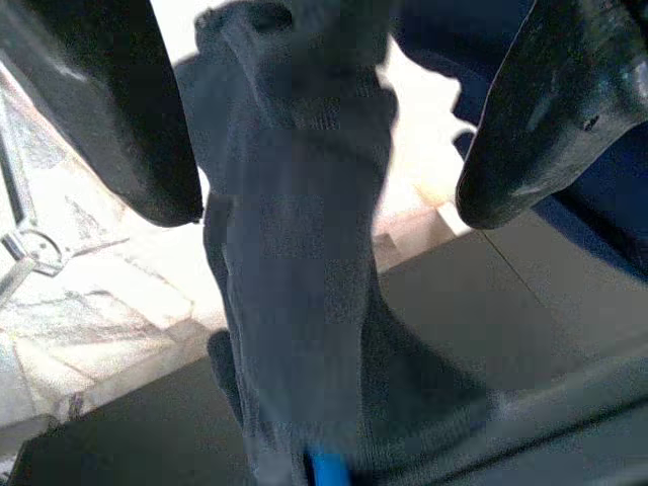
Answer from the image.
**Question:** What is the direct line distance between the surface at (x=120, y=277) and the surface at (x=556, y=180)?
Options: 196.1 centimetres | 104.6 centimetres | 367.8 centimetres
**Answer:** 104.6 centimetres

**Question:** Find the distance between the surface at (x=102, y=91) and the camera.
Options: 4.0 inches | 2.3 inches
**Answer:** 2.3 inches

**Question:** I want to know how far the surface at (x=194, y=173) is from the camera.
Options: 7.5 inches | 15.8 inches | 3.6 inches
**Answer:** 3.6 inches

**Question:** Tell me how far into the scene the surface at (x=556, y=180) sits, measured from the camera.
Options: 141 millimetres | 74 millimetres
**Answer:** 74 millimetres

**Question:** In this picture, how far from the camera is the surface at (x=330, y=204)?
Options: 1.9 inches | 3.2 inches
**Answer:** 3.2 inches

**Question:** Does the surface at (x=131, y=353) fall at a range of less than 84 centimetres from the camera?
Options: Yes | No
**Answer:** No

